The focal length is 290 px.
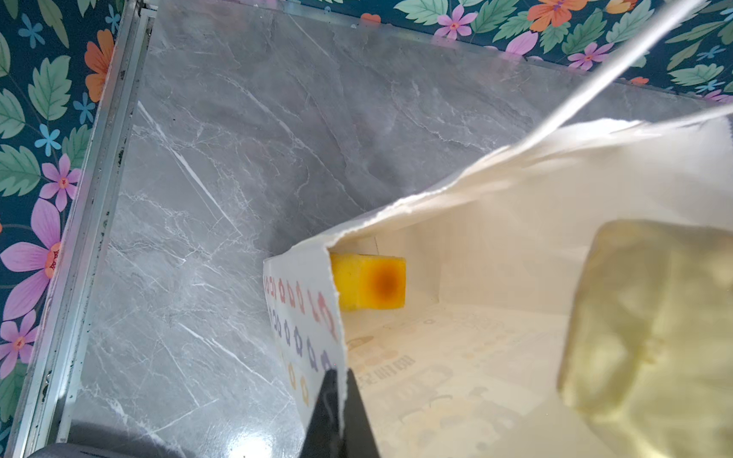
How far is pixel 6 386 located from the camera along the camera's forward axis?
0.910 ft

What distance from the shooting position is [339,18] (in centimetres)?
42.5

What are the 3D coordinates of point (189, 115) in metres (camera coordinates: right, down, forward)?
(-0.226, -0.136, 0.342)

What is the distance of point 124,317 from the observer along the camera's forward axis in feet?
0.964

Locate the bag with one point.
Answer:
[525, 228]

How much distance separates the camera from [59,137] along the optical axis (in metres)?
0.308

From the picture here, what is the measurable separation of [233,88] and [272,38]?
0.303 feet

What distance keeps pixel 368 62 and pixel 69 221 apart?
1.473 feet

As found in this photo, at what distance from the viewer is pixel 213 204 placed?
33.4 cm

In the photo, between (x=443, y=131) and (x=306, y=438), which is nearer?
(x=306, y=438)

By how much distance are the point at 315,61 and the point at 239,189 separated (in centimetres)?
20.4

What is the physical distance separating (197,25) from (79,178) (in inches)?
9.74

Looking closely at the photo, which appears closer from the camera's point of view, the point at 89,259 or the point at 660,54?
the point at 89,259

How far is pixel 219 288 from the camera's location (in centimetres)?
32.3

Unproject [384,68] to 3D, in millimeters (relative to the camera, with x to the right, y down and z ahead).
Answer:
(24, -223, 423)

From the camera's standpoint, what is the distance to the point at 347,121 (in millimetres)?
395

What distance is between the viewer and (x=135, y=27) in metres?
0.367

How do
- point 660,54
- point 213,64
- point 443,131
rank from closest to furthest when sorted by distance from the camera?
point 213,64
point 443,131
point 660,54
